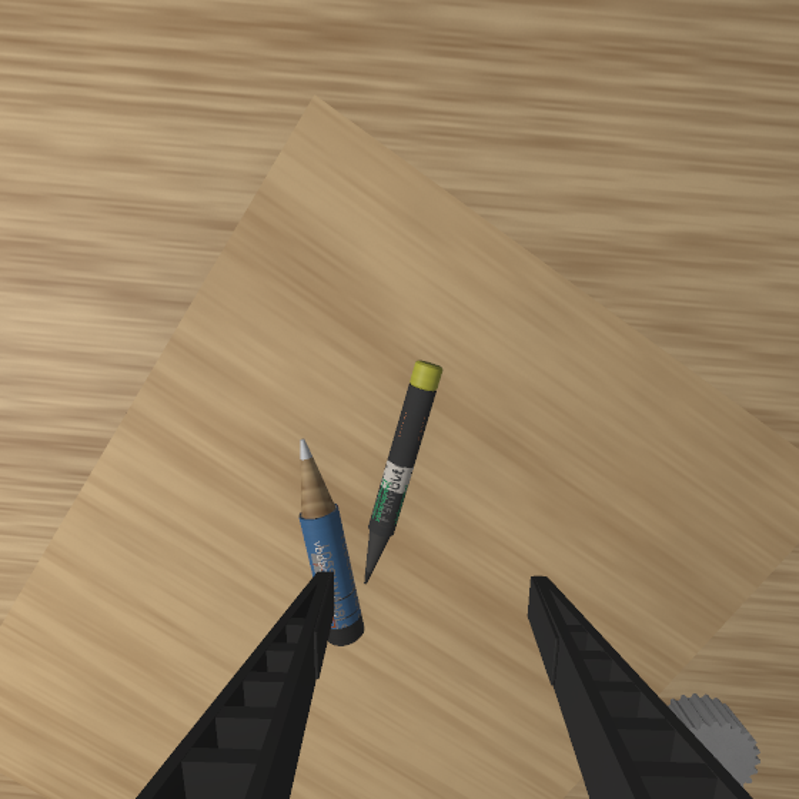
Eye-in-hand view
Of the marker @ (328, 550) and the gear, the one the claw is nearest to is the marker.
To touch the point at (273, 113), the robot must shift its gripper 0.06 m left, 0.16 m up and 0.10 m forward.
Viewed through the wrist-mounted camera, the marker @ (401, 460) is displaced vertically from the gripper's boresight by 0.01 m up.
Measured from the fingertips, the point at (474, 170) is 0.17 m away.
In the tool frame, the point at (257, 471) is offset from the fingertips by 0.08 m left, 0.00 m up and 0.09 m forward.
